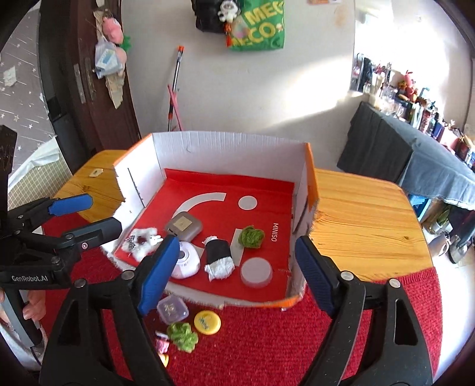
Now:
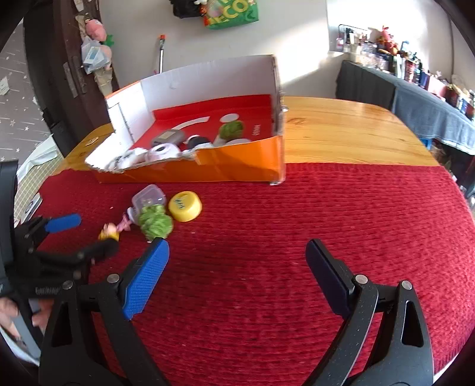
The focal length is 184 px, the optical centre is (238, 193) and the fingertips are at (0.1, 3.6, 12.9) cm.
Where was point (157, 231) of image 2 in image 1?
[187, 346]
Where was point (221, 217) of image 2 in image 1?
[237, 335]
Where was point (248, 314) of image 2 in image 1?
out of view
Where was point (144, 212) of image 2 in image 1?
[175, 331]
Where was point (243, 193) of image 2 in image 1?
[257, 316]
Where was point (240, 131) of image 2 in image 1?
[260, 241]
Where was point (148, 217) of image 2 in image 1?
[179, 337]
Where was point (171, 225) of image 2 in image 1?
[197, 340]
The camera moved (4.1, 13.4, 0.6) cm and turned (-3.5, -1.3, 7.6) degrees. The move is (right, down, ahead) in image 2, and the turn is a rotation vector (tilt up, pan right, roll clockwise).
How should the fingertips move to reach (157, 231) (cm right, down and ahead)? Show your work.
Match in image 1: (187, 346)
Lens distortion: too large to triangulate
Estimated depth ≈ 15.3 cm
Right of the camera ≈ -7.3 cm
Down from the camera ≈ 3.4 cm
From the fingertips = (right, down, depth) - fingertips = (-7.3, 3.4, 15.3) - (0.1, 3.6, 12.9) = (-7.4, -0.2, 2.4) cm
Between the fingers? no
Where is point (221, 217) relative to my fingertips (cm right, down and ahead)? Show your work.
Match in image 1: (237, 335)
Lens distortion: too large to triangulate
Estimated depth ≈ 17.3 cm
Right of the camera = (x - centre x) · depth / focal length = (221 - 238) · 17.3 / 184 = -1.6 cm
Down from the camera = (y - centre y) · depth / focal length = (217 - 193) · 17.3 / 184 = 2.3 cm
From the fingertips = (right, down, depth) - fingertips = (-1.6, 2.3, 17.3) - (0.1, 3.6, 12.9) = (-1.7, -1.3, 4.4) cm
Between the fingers? no
